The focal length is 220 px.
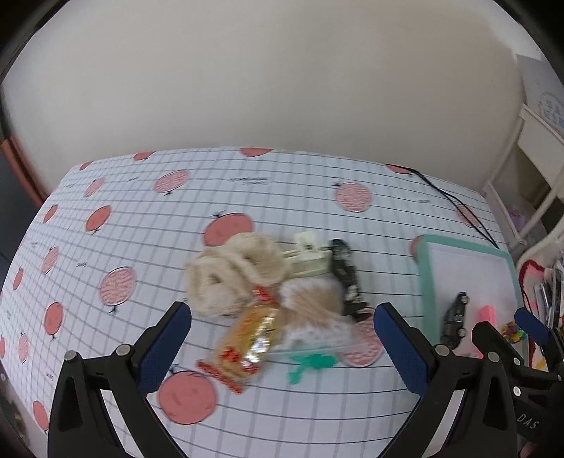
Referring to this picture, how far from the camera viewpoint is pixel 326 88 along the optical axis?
1.140 feet

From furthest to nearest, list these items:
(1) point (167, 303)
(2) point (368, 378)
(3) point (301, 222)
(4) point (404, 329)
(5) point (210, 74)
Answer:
1. (5) point (210, 74)
2. (3) point (301, 222)
3. (1) point (167, 303)
4. (2) point (368, 378)
5. (4) point (404, 329)

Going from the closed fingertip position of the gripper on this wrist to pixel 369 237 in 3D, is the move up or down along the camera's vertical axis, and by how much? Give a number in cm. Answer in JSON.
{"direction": "up", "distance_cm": 4.2}

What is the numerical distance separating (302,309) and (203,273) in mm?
113

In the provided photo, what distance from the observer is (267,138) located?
467 millimetres

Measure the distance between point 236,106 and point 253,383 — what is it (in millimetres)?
500

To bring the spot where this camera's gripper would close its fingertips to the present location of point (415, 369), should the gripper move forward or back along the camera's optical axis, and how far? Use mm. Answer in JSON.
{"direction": "back", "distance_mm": 70}

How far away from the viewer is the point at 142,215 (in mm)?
310

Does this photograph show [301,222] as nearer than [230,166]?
Yes

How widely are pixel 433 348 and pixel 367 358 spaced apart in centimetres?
15.8

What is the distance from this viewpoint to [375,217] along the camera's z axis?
0.303m

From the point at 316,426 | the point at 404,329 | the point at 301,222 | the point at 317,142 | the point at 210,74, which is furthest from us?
the point at 317,142

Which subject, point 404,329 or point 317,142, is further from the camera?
point 317,142

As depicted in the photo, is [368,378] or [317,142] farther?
[317,142]

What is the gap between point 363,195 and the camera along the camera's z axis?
330mm

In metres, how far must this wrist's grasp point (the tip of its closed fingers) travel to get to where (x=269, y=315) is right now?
0.071

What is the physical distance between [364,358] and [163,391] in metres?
0.220

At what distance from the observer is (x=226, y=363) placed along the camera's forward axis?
0.166 m

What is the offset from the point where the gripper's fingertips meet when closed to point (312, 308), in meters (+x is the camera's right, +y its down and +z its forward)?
(0.029, 0.027, 0.066)

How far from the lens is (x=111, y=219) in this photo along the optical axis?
0.308 metres

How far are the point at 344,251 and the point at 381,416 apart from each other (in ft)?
0.636

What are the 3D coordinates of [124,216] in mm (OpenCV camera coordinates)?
(-279, -47, 310)

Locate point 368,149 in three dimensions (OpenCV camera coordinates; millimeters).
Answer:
(205, -218, 445)

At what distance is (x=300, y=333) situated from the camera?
184 millimetres

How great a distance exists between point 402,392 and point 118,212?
0.508 m

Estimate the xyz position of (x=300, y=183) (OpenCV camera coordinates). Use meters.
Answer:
(0.031, -0.097, 0.343)

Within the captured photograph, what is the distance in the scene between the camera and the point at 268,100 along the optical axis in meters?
0.387
